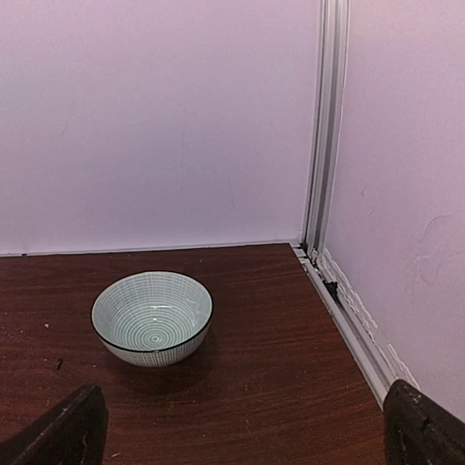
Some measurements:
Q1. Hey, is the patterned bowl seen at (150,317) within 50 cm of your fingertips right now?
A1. yes

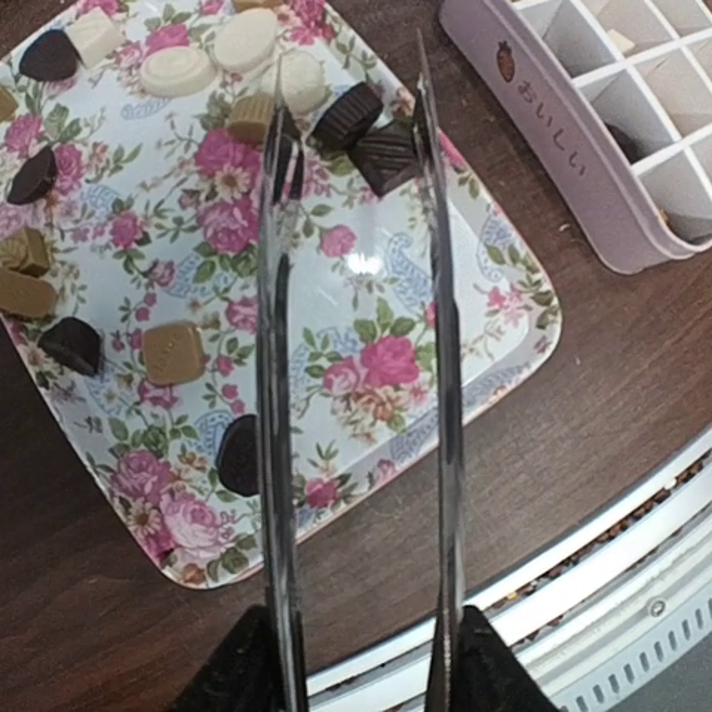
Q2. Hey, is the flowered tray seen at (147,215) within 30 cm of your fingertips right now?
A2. yes

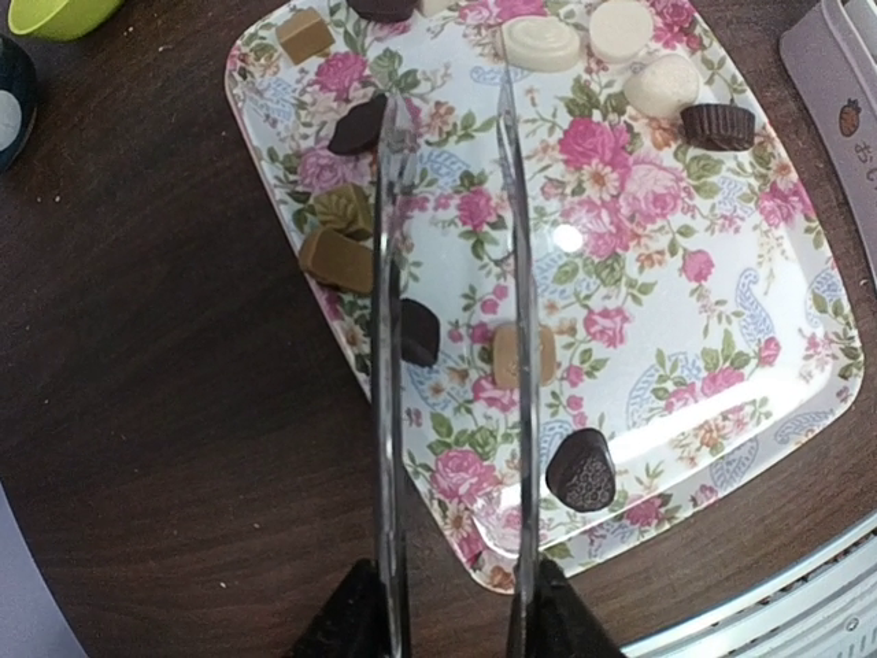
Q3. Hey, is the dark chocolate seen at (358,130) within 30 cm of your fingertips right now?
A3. yes

